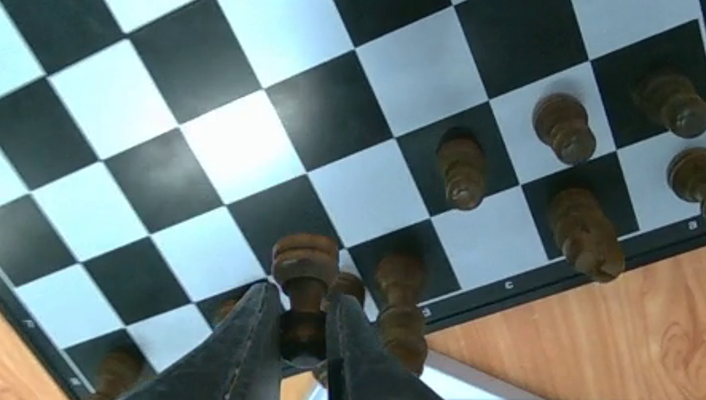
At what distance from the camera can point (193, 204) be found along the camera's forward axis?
0.778 feet

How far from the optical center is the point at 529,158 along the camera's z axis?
223mm

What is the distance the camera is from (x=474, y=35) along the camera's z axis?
20.6 centimetres

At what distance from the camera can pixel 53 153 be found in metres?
0.231

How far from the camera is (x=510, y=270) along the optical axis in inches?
9.52

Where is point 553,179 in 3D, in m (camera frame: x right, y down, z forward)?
(0.065, -0.007, 0.226)

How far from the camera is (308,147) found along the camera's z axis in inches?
8.85

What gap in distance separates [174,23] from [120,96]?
0.031m

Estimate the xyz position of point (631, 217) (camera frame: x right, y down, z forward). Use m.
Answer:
(0.093, 0.006, 0.231)

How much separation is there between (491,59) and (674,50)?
53 mm

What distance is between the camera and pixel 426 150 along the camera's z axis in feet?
0.734

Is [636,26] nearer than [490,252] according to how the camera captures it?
Yes

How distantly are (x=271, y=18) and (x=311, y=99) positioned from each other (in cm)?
2.8

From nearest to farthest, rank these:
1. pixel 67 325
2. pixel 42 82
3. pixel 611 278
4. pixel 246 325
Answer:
pixel 246 325 → pixel 611 278 → pixel 42 82 → pixel 67 325

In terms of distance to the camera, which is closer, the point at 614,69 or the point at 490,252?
the point at 614,69

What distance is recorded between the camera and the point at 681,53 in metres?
0.206

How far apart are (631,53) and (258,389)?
16.0 centimetres

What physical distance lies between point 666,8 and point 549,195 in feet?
0.215

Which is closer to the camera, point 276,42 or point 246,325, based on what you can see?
point 246,325

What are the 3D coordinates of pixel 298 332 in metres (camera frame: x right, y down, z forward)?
(-0.011, 0.027, 0.141)

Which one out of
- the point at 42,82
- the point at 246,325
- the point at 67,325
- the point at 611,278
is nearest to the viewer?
the point at 246,325

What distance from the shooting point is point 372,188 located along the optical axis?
23.0 cm

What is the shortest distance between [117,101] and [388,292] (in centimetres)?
11.0
